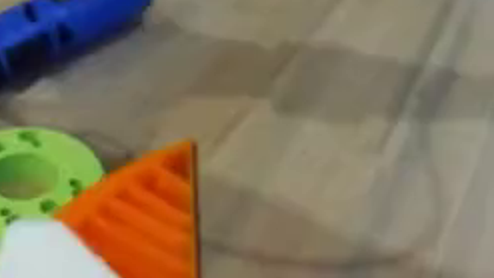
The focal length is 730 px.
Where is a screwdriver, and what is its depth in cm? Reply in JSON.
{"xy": [37, 31], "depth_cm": 47.4}
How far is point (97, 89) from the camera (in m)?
0.49
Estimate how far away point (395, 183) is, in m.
0.44
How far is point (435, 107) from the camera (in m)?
0.51
